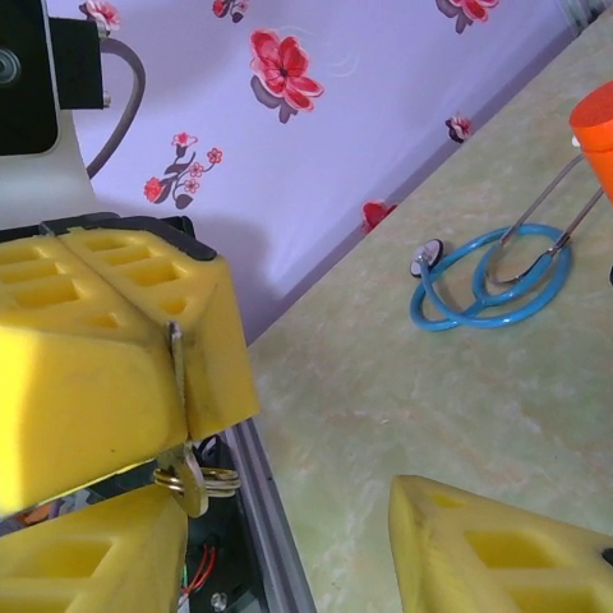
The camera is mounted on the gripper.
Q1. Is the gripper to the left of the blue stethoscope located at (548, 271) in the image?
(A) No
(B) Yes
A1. B

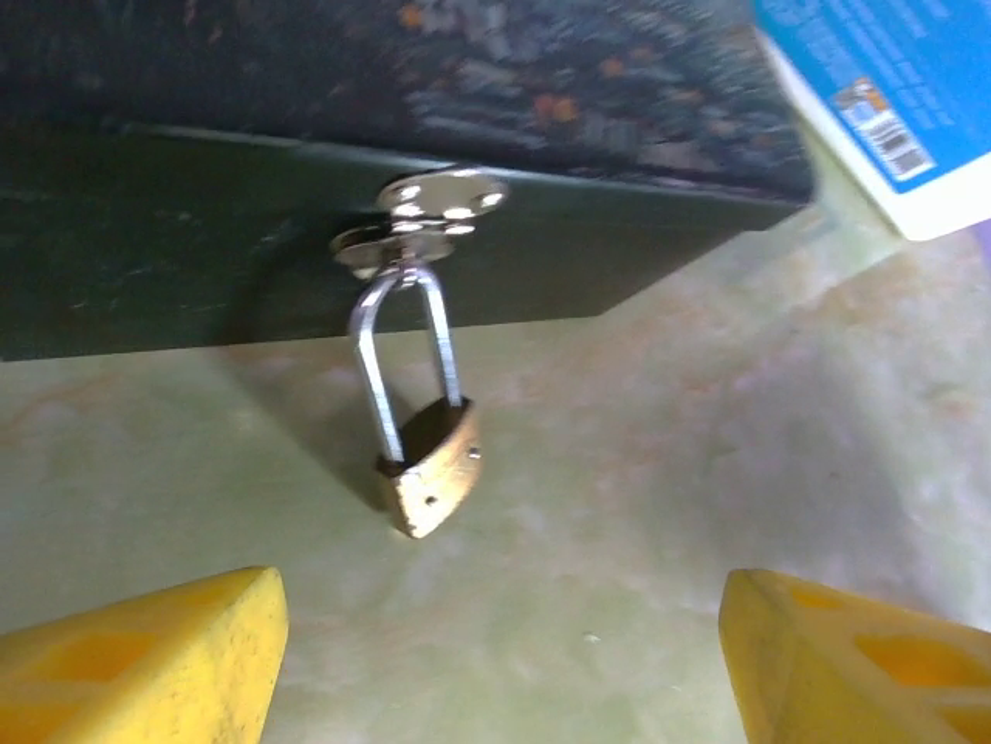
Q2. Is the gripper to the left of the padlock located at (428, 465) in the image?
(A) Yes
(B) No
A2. B

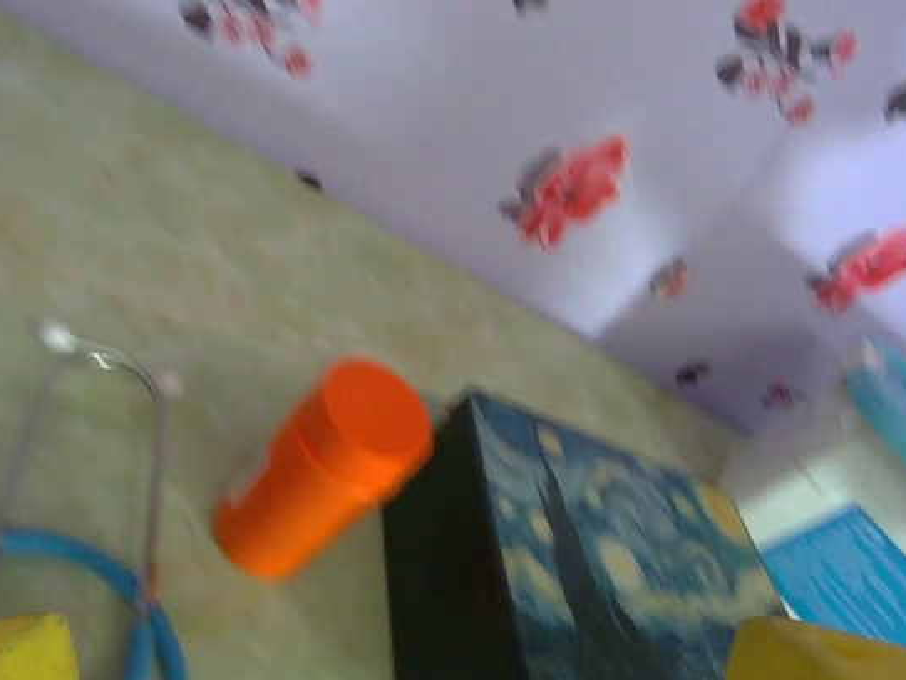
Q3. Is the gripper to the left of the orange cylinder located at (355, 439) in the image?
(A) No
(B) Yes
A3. A

